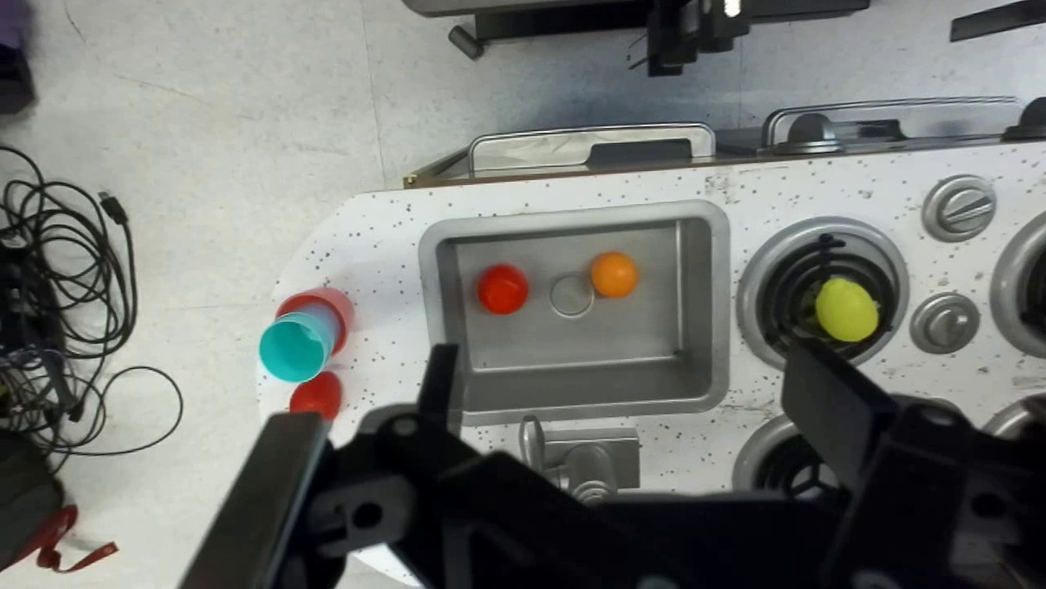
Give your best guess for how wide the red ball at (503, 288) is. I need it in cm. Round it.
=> 5 centimeters
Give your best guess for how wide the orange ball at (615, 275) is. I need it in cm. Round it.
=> 4 centimeters
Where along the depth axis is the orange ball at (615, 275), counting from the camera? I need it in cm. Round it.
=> 53 centimeters
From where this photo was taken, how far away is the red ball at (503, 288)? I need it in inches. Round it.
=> 21 inches
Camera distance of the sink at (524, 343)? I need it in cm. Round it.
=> 58 centimeters
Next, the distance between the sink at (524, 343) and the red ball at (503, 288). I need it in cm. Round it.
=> 7 centimeters
